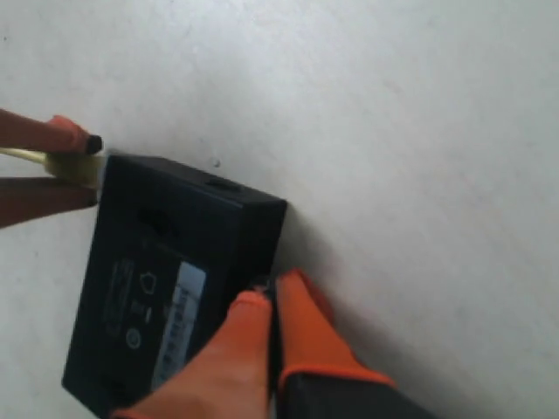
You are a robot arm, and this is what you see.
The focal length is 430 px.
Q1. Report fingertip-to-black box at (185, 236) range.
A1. 32 millimetres away.

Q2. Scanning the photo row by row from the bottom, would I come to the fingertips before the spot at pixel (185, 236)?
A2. Yes.

